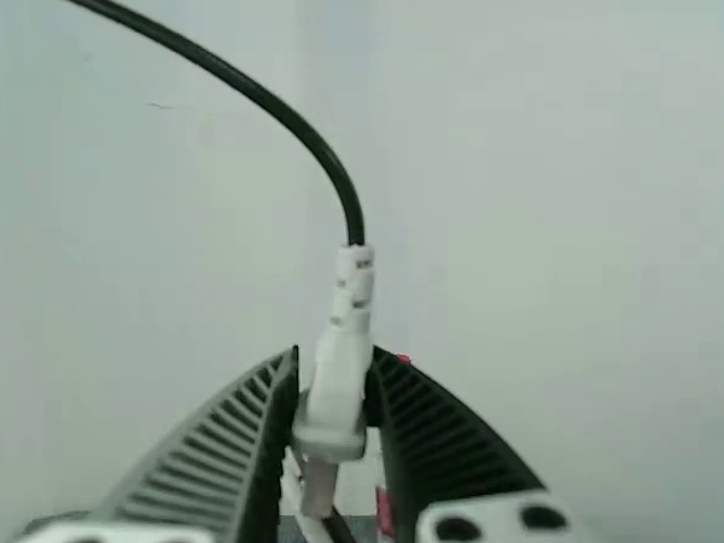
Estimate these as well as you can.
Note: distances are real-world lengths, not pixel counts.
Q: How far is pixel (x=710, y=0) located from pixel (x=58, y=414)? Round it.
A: Roughly 36 inches
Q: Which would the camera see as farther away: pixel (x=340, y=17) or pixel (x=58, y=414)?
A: Pixel (x=58, y=414)
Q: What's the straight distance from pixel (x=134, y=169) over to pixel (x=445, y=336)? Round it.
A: Roughly 17 inches
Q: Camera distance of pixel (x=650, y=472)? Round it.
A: Roughly 26 inches
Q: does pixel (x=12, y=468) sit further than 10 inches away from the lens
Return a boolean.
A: True
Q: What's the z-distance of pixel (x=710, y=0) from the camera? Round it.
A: Roughly 22 inches
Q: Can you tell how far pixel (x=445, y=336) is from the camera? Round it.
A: Roughly 26 inches
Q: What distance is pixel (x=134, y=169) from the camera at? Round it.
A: Roughly 26 inches
